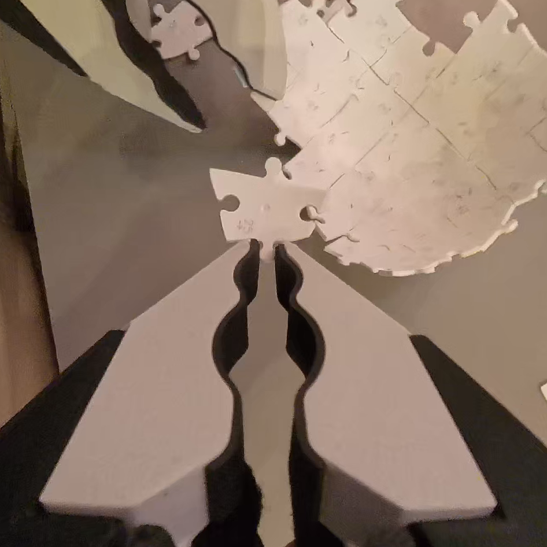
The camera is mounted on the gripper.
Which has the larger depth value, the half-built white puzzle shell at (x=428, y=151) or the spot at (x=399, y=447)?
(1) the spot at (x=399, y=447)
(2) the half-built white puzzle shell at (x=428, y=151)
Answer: (2)
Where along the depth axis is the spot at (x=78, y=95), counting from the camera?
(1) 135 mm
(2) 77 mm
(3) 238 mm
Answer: (3)
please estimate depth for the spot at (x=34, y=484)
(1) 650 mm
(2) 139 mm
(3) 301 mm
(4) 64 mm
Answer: (4)
